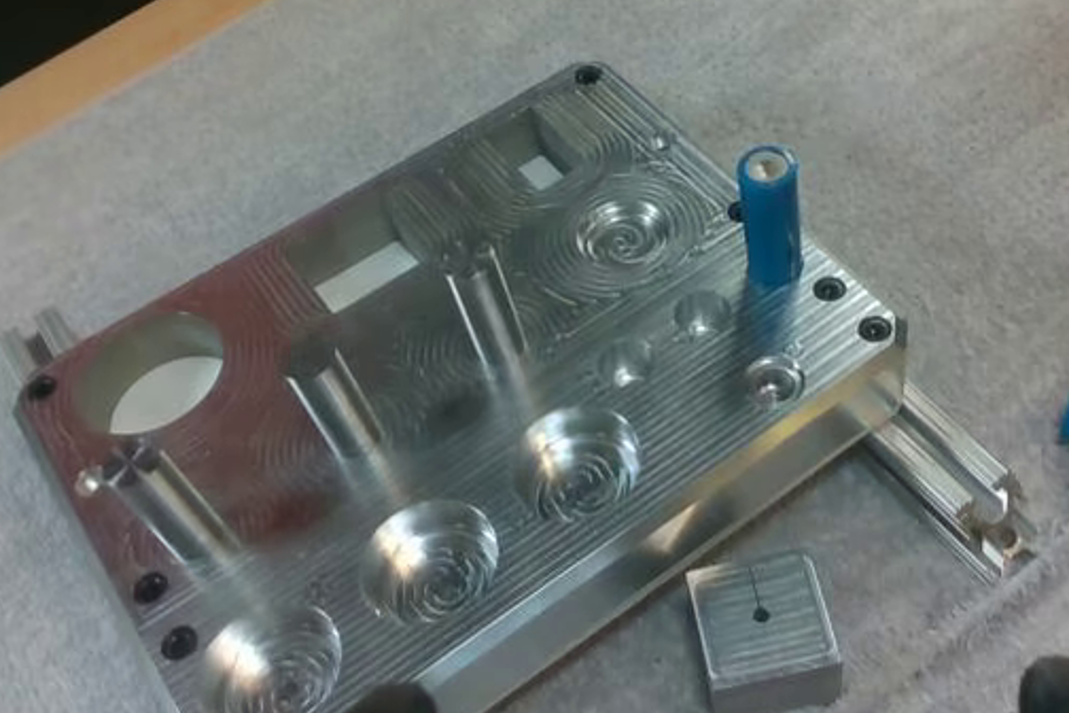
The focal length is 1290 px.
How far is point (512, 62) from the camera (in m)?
0.591
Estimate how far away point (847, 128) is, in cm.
54.2
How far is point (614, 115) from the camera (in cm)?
47.9
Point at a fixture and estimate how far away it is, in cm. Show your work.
Position in the image: (459, 453)
Endpoints: (132, 625), (860, 284)
Size in pixels = √((860 − 132)² + (625 − 284)²) = 804 px
Actual size ≈ 24.4 cm
Distance = focal length × actual size / size in pixels = 1290 × 24.4 / 804 = 39.1 cm
